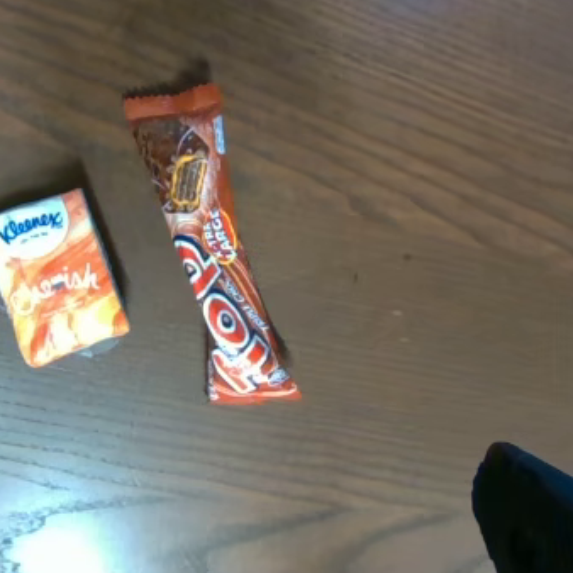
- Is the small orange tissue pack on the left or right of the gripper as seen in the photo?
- Left
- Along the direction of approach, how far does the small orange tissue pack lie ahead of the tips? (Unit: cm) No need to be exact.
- 17 centimetres
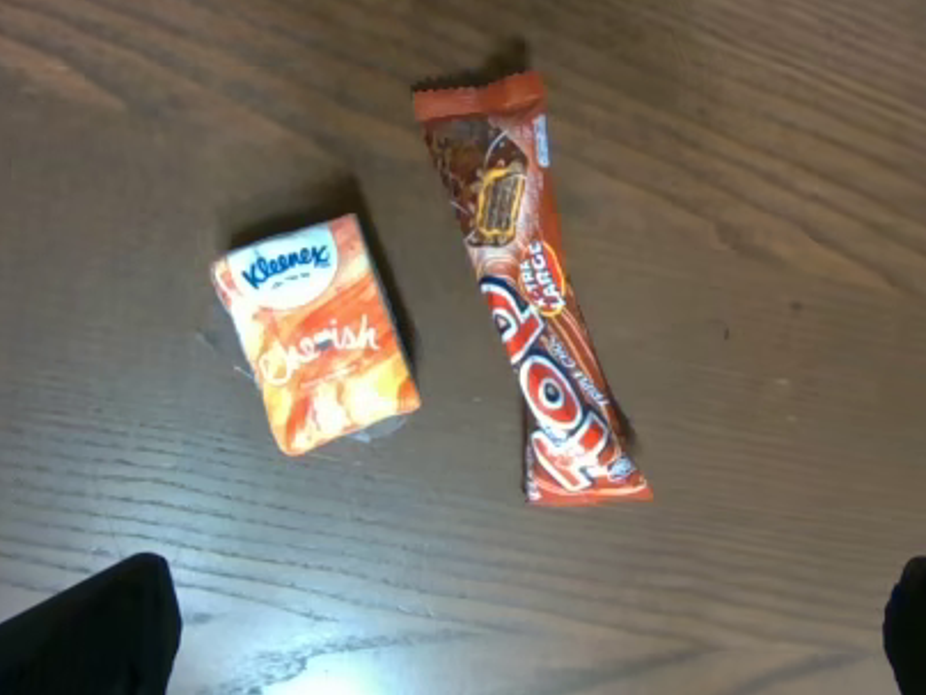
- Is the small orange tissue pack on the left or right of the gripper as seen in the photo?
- Left
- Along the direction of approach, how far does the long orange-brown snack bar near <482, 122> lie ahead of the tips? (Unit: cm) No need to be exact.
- 21 centimetres
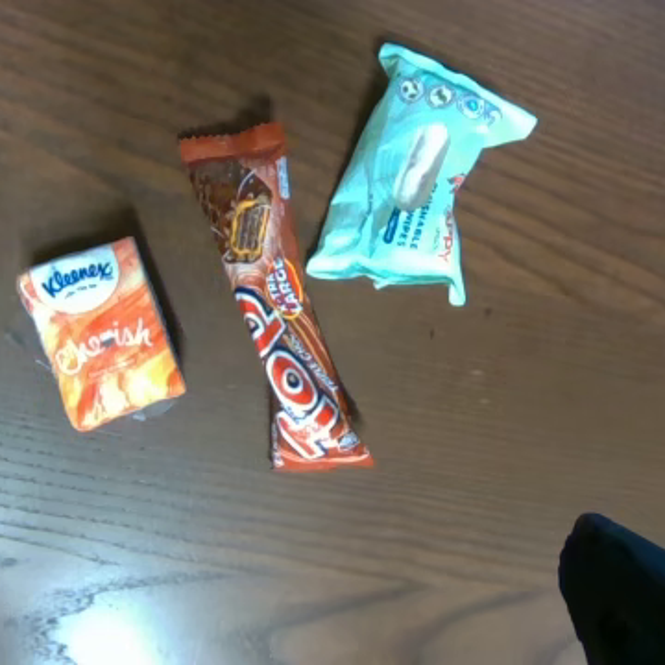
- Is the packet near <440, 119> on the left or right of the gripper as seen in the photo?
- Right
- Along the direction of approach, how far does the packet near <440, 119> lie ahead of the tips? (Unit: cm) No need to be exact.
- 23 centimetres
